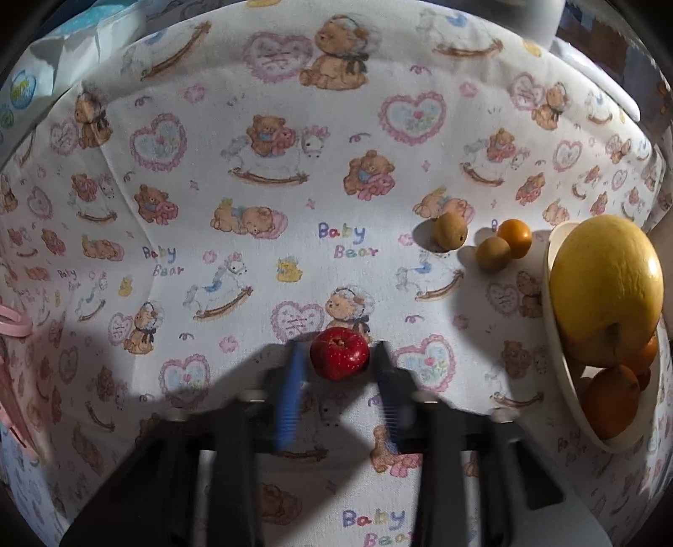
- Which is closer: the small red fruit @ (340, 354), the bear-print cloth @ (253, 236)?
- the small red fruit
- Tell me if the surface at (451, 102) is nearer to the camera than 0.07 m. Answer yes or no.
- no
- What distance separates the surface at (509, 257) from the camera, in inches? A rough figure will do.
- 6 in
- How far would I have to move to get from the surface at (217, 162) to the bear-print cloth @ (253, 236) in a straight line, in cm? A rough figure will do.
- 6 cm
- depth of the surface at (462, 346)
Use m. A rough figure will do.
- 0.13 m
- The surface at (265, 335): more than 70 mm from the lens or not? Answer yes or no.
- yes
